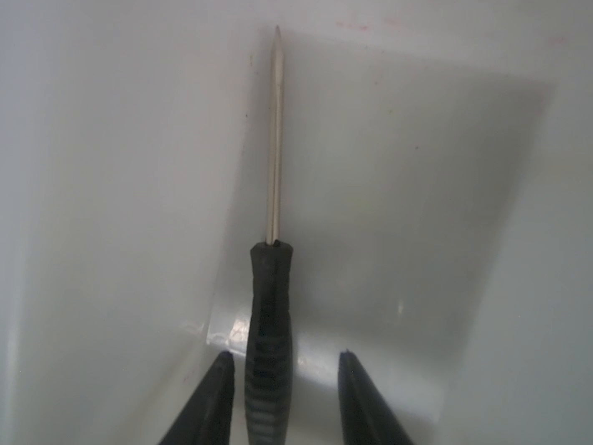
The thin grey shaft: how far in front of the fingers, along the direction the hand points (cm)? Round it. Answer in a sentence.
In the pointing direction, the distance still to close between the jaws and the thin grey shaft is 5 centimetres.
Would a 1.3 centimetres advance of the TCP along its approach vector fall short of the white bin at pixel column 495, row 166? Answer yes or no.
yes
how much to move the arm left or right and up or down so it lines up with the white bin
Report lengths in cm. Round it. Answer in a sentence.
The end effector points straight at the white bin after shifting 7 centimetres right and 6 centimetres up.
how do i move the hand so it points straight at the thin grey shaft, left/right and up/down
Report lengths in cm. Round it. Answer in a sentence.
The alignment correction needed for the thin grey shaft in the gripper's frame is 1 centimetre left and 9 centimetres up.
In this picture, how far from the camera is the screwdriver (cm)? Round it. Answer in a sentence.
In camera coordinates, the screwdriver has a depth of 10 centimetres.
Could you work out how far sideways the hand needs to shift to line up with the screwdriver (cm)? Round it. Answer in a sentence.
The off-center distance of the screwdriver from the gripper centerline is 1 centimetre left.
